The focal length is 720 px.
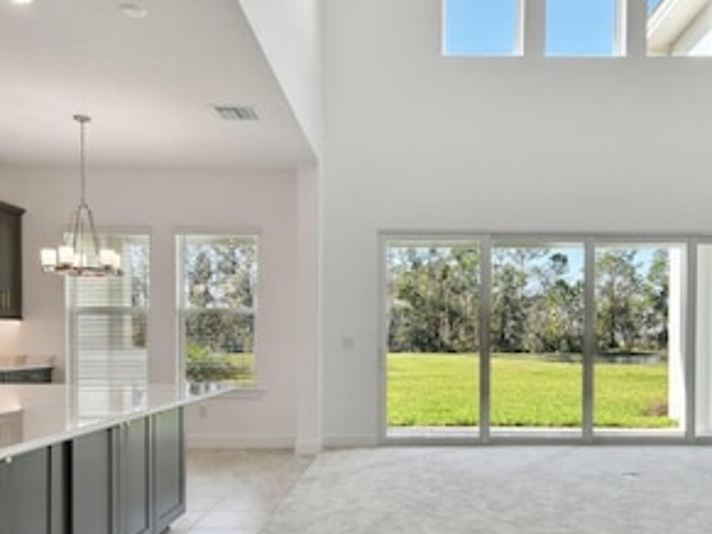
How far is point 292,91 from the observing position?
5.77m

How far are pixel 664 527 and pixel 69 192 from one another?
260 inches

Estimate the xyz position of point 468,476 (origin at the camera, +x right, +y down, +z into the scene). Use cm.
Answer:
(93, 172, 569)

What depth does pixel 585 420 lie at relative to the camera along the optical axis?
7.29 m

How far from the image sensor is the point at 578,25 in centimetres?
785

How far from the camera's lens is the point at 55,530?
9.47 feet

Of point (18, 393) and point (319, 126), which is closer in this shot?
point (18, 393)

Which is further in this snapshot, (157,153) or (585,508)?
(157,153)

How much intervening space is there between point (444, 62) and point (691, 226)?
10.2 ft

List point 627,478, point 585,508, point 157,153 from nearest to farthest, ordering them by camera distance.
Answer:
point 585,508 → point 627,478 → point 157,153

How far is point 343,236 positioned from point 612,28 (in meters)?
3.64

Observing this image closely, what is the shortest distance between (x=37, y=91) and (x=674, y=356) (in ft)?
20.7

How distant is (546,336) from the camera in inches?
292

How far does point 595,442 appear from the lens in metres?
7.24

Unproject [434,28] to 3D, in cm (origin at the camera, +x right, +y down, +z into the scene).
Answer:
(85, -246, 781)

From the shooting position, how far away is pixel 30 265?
25.9 feet

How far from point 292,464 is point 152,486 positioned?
269 centimetres

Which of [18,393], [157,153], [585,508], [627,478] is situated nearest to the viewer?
[18,393]

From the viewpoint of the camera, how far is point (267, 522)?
4349 mm

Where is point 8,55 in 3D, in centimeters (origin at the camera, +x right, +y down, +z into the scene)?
(-209, -125, 470)

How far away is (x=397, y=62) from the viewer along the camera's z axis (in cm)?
776

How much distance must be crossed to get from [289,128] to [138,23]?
217 cm

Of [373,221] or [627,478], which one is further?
[373,221]
